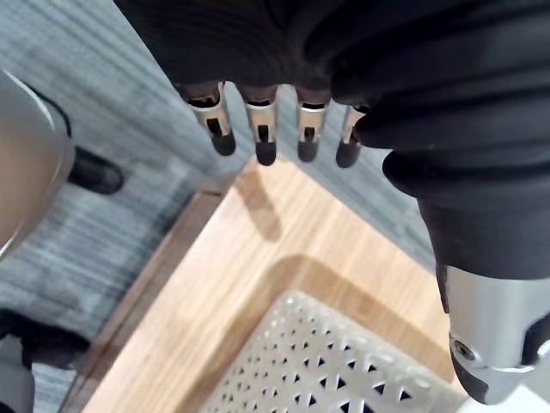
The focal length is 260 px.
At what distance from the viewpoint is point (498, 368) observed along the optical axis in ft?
0.255

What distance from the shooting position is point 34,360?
1.545 ft

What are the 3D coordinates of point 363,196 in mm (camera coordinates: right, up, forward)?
(227, 54, 727)

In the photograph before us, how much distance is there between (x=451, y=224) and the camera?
0.062m

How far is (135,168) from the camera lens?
530mm

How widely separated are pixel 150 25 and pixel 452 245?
9.6cm

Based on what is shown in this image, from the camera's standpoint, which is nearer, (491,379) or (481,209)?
(481,209)

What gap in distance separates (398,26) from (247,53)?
45 mm

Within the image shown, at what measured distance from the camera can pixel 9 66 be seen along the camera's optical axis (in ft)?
1.484

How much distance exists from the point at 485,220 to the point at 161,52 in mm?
96

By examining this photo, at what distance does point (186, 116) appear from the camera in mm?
558

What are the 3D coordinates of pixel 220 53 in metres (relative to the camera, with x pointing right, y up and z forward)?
(-0.018, 0.047, 0.075)

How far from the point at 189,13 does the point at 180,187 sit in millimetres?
541

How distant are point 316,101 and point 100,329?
61.7 centimetres

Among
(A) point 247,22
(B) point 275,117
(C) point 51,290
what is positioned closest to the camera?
(A) point 247,22

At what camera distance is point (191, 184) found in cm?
57.0

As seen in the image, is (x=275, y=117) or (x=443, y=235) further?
(x=275, y=117)

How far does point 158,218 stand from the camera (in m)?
0.552

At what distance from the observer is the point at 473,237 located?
0.060 metres

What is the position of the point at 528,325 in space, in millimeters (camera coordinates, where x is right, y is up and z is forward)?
(64, -28, 67)

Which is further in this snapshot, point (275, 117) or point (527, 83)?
point (275, 117)

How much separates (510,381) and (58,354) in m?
0.670

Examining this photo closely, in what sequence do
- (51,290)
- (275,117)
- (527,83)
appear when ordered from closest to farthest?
1. (527,83)
2. (275,117)
3. (51,290)
